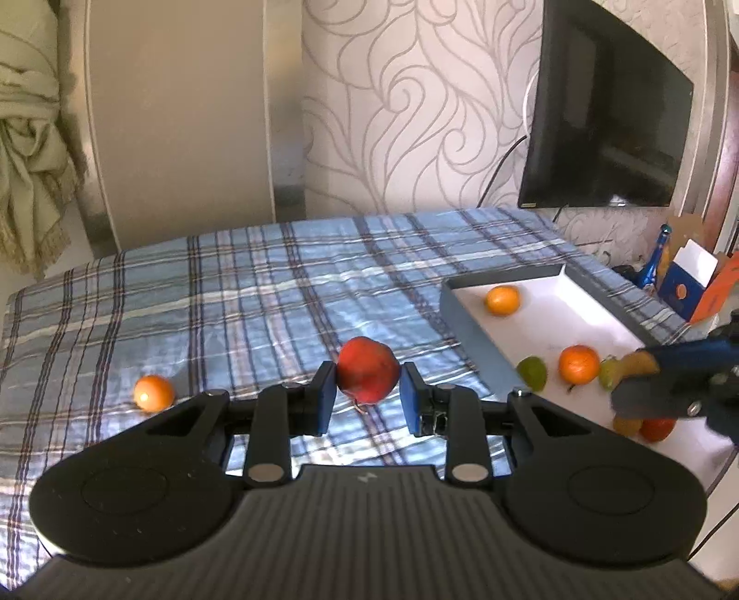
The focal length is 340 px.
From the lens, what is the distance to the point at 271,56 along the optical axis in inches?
15.84

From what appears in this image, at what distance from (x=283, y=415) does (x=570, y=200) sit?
87.2 centimetres

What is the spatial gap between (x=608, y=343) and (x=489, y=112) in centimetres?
54.2

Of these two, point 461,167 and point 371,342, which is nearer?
point 371,342

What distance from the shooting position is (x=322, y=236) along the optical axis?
456 millimetres

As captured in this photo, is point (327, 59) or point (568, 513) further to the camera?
point (327, 59)

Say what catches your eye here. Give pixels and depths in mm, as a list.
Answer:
- plaid bedspread (286, 296): 368 mm
- red apple (367, 375): 141 mm

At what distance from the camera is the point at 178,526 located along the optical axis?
41 millimetres

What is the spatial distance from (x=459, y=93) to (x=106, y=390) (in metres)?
0.724

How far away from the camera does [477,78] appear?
22.72 inches

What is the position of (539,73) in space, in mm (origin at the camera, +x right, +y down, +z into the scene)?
(335, -427, 522)

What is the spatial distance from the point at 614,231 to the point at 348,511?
132.7 centimetres

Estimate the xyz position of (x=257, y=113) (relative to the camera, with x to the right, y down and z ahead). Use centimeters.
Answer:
(-16.7, -26.5, 45.3)

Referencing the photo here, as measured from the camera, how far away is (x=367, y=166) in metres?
0.616

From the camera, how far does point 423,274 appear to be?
0.416m

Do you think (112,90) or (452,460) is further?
(112,90)

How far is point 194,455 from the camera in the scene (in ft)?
0.199

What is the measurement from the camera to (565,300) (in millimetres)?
359
